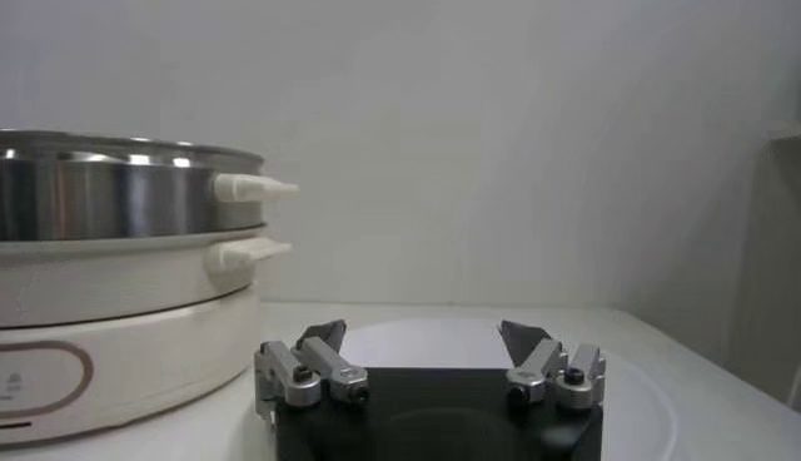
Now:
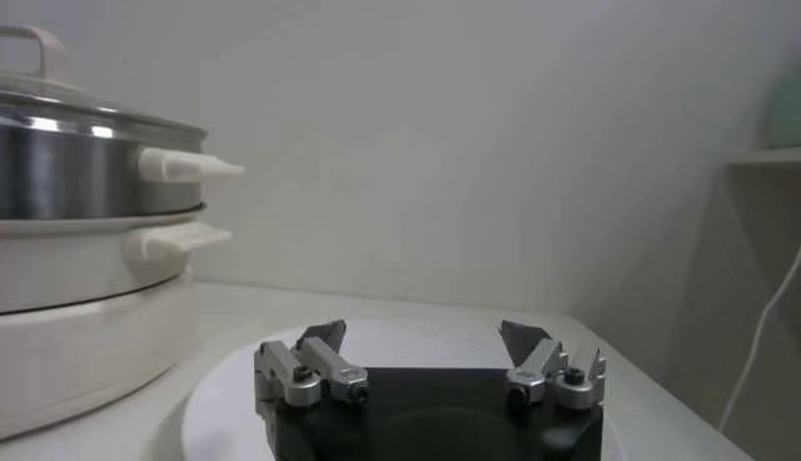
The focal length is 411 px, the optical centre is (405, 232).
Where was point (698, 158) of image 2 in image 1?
[738, 138]
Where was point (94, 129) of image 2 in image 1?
[175, 160]
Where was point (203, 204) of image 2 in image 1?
[264, 222]
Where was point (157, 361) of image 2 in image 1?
[235, 361]
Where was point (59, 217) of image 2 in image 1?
[154, 235]
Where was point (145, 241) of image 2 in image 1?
[222, 252]
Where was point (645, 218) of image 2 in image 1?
[687, 204]
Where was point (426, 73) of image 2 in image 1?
[453, 88]
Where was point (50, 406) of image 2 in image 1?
[156, 397]
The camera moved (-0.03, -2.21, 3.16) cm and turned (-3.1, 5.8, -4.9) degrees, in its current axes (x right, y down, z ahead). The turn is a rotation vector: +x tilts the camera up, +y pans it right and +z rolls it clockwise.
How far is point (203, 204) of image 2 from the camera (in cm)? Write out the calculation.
Match in image 1: (264, 222)
Lens distortion: small
Corrected for the turn = (264, 222) rotated by (3.1, -5.8, 4.9) degrees = (218, 184)
Parallax in y = 184 − 204 = -20 px
Pixels from centre = 184 − 232 = -48 px
Depth = (focal length × move down − pixels from centre × move ahead) / parallax = (411 × (-2.21) − (-48) × 3.16) / (-20) = (-908.31 − (-151.68)) / (-20) = -756.63 / (-20) = 37.8 cm
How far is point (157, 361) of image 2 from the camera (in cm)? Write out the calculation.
Match in image 1: (235, 361)
Lens distortion: small
Corrected for the turn = (235, 361) rotated by (3.1, -5.8, 4.9) degrees = (177, 326)
Parallax in y = 326 − 361 = -35 px
Pixels from centre = 326 − 232 = 94 px
Depth = (focal length × move down − pixels from centre × move ahead) / parallax = (411 × (-2.21) − 94 × 3.16) / (-35) = (-908.31 − 297.04) / (-35) = -1205.35 / (-35) = 34.4 cm
